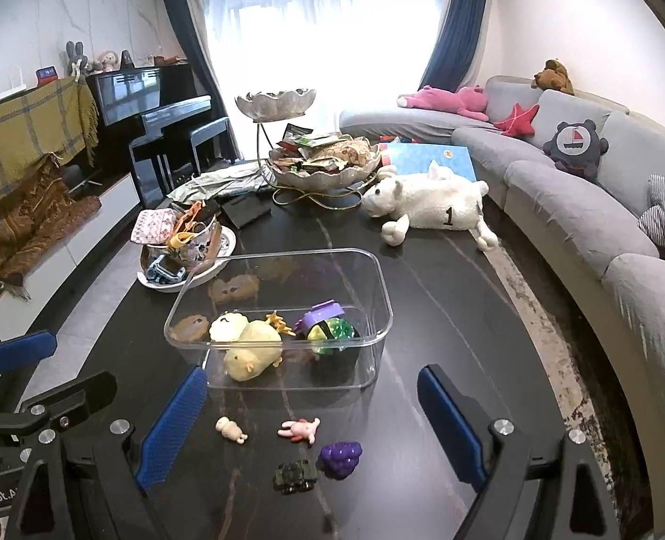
Along the viewing direction, how far away is the point at (x=303, y=363)?
[1] 21.7 cm
[2] 32.6 cm
[3] 9.6 cm
[4] 14.4 cm
2
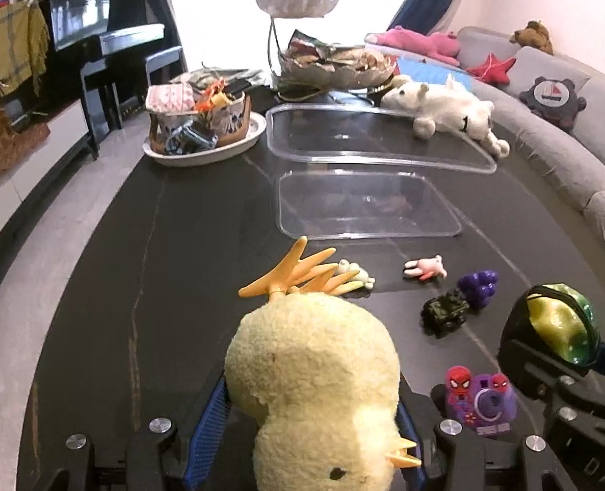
Along the viewing direction, how far away is the point at (x=61, y=207)?
[1] 110.1 cm
[2] 217.6 cm
[3] 55.7 cm
1
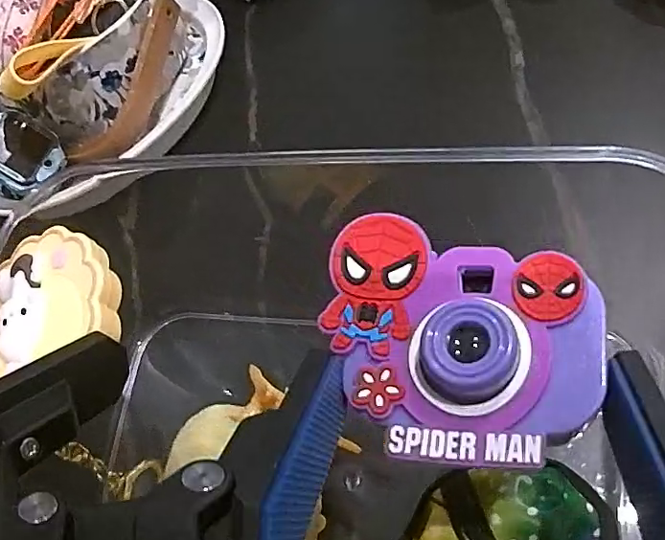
Along the viewing direction, how far away is the point at (x=220, y=190)?
[1] 15.3 cm
[2] 31.2 cm
2
